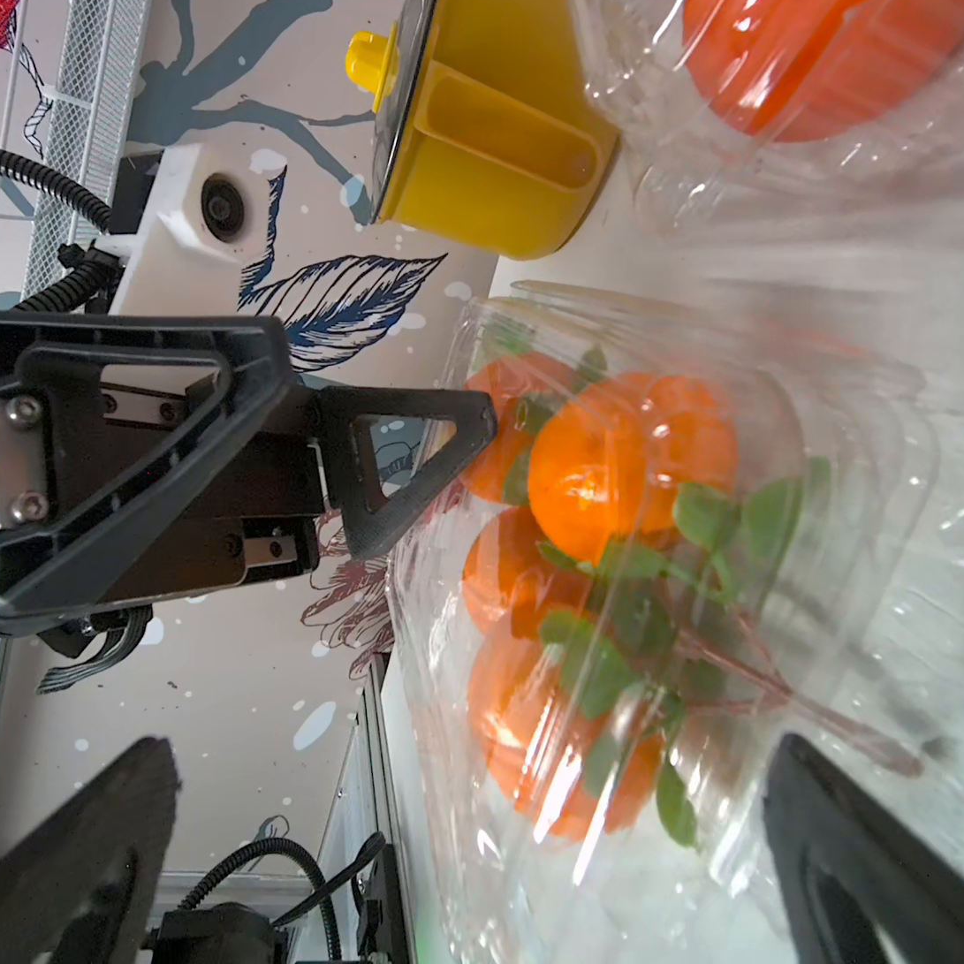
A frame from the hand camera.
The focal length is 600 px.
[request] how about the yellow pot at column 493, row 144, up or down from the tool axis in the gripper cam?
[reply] up
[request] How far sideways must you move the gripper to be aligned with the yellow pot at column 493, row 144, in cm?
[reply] 1.0 cm to the right
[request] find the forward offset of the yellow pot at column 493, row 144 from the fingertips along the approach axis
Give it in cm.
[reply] about 25.3 cm
